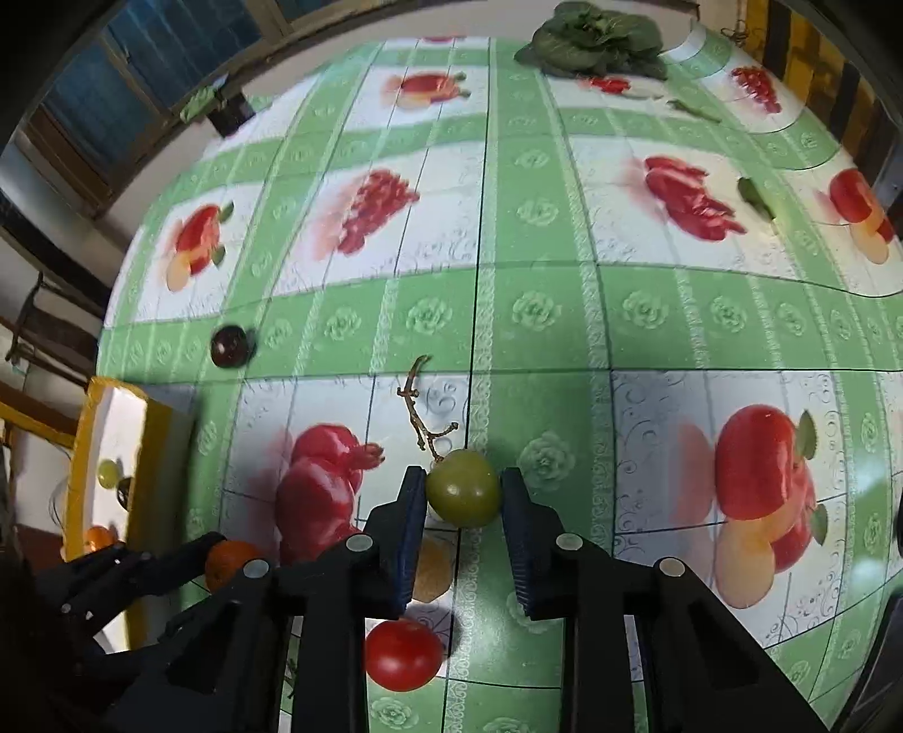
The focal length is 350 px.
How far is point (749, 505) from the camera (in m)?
0.104
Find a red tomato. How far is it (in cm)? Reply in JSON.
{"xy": [402, 655], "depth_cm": 9.4}
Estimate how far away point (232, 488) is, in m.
0.161
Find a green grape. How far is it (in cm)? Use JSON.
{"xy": [462, 484], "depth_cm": 11.3}
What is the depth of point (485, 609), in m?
0.117
